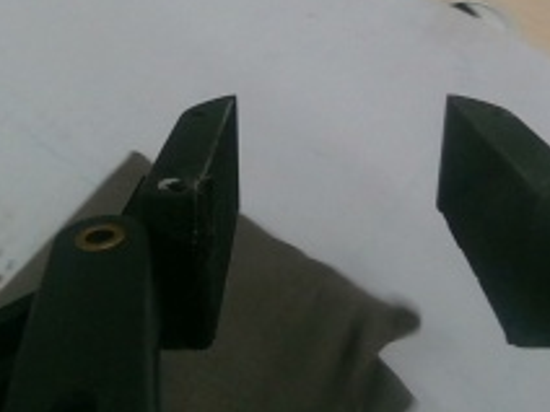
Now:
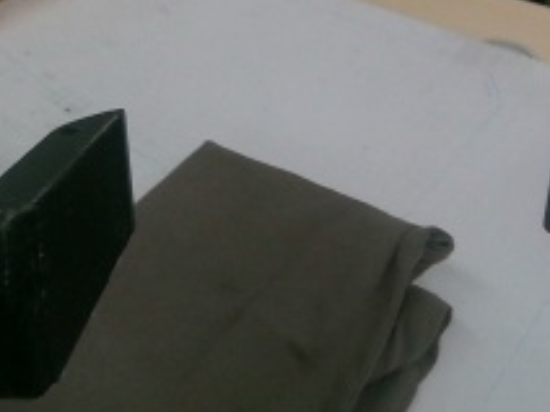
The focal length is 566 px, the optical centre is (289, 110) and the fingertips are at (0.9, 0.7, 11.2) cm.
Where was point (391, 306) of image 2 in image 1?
[347, 397]
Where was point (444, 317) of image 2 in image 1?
[405, 404]
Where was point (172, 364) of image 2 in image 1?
out of view
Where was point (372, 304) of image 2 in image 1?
[326, 397]
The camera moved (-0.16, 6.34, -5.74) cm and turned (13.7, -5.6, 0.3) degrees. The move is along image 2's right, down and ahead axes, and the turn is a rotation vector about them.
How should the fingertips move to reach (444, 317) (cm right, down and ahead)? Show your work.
Same point in image 1: (405, 404)
Lens distortion: small
Without the rotation = (405, 404) rotated by (-13.7, 5.6, -0.3) degrees = (494, 616)
Parallax in y = 616 - 317 = 299 px
Pixels from centre = 616 - 110 = 506 px
Depth = (focal length * move down - pixels from centre * move ahead) / parallax = (566 * 6.34 - 506 * (-5.74)) / 299 = (3588.44 - (-2904.44)) / 299 = 6492.88 / 299 = 21.7 cm
Right of the camera = (x - centre x) * depth / focal length = (444 - 289) * 21.7 / 566 = 5.9 cm
Down from the camera = (y - centre y) * depth / focal length = (317 - 110) * 21.7 / 566 = 7.9 cm
From the fingertips = (right, down, depth) - fingertips = (5.9, 7.9, 21.7) - (0.9, 0.7, 11.2) = (5.0, 7.2, 10.5) cm
Between the fingers? no
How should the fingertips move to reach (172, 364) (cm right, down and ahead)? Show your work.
Same point in image 1: out of view, so can't triangulate
Depth by eye ~ 23.7 cm
Right of the camera = (x - centre x) * depth / focal length = (172 - 289) * 23.7 / 566 = -4.9 cm
Down from the camera = (y - centre y) * depth / focal length = (364 - 110) * 23.7 / 566 = 10.6 cm
From the fingertips = (right, down, depth) - fingertips = (-4.9, 10.6, 23.7) - (0.9, 0.7, 11.2) = (-5.8, 9.9, 12.5) cm
Between the fingers? no
